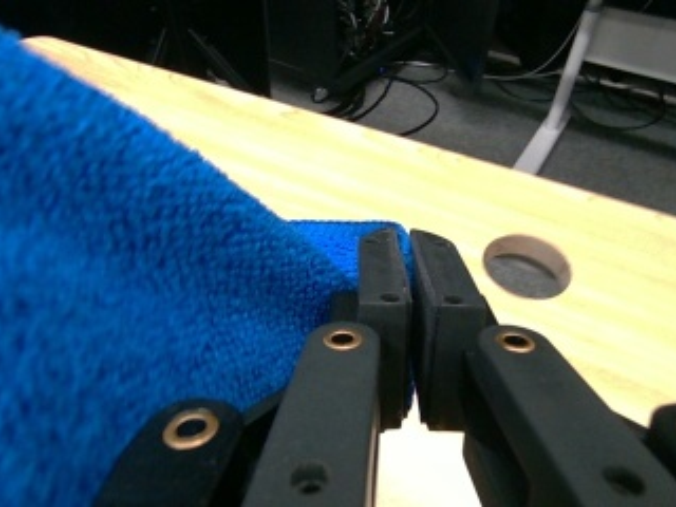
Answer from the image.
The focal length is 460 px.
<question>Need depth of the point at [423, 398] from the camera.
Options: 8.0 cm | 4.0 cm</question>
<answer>8.0 cm</answer>
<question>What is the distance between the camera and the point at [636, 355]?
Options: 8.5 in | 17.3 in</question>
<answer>8.5 in</answer>
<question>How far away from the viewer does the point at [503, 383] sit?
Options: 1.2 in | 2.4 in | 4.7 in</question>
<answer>2.4 in</answer>
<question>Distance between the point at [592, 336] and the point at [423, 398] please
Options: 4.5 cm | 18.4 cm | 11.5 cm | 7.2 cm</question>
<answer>18.4 cm</answer>
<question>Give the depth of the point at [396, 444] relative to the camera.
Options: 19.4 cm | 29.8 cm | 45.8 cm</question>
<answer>19.4 cm</answer>
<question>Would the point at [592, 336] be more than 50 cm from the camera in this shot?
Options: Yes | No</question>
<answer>No</answer>
